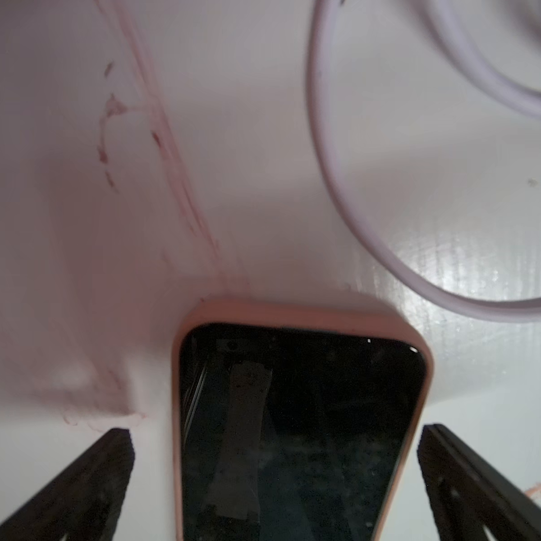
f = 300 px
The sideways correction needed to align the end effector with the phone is seven millimetres to the right.
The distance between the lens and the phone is ninety-four millimetres.
